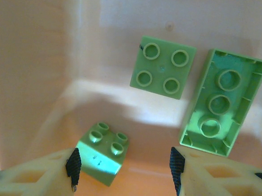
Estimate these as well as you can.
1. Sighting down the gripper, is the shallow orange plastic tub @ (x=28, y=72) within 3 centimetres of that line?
no
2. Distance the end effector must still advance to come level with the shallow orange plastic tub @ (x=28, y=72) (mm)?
about 19 millimetres
